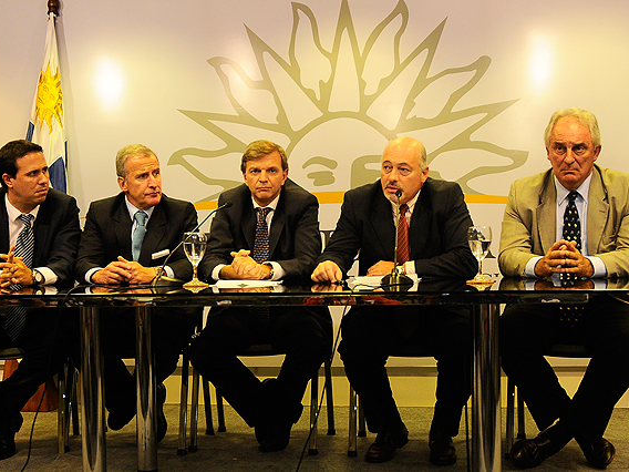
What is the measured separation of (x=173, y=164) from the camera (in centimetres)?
410

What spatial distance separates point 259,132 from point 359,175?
0.68m

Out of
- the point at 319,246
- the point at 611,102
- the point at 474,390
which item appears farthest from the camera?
the point at 611,102

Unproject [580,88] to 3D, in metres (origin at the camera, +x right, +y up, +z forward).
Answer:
(1.58, 0.88, 3.86)

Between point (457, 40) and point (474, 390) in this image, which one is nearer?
point (474, 390)

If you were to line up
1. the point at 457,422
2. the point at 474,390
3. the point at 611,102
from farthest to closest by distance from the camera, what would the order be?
the point at 611,102 > the point at 457,422 > the point at 474,390

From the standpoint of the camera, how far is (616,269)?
259cm

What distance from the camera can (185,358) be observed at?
117 inches

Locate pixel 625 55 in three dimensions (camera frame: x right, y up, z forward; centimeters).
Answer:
(182, 106, 382)

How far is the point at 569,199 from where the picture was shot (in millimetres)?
2907

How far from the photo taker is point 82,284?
284 centimetres

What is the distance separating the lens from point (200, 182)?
409 cm

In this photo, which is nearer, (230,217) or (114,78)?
(230,217)

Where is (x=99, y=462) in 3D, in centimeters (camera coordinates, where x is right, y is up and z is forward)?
(-77, -81, 230)

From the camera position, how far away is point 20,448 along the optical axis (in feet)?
9.85

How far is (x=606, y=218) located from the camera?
2832 mm

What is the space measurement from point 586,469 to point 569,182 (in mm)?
1203

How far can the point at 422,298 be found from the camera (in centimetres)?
197

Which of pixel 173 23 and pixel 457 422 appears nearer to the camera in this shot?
pixel 457 422

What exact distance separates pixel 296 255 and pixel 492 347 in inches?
46.4

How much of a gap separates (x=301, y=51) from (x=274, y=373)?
200cm

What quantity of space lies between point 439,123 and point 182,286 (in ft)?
7.01

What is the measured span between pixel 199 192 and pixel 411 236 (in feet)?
5.30
